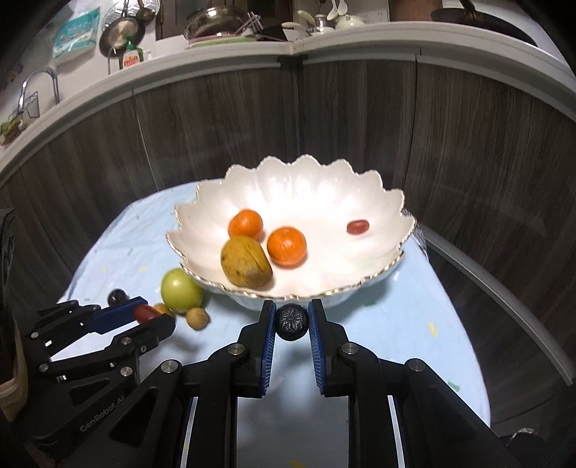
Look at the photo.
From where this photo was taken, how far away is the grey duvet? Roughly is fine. Grey duvet not found.
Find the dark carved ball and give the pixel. <292, 322>
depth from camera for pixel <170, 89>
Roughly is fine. 15 in.
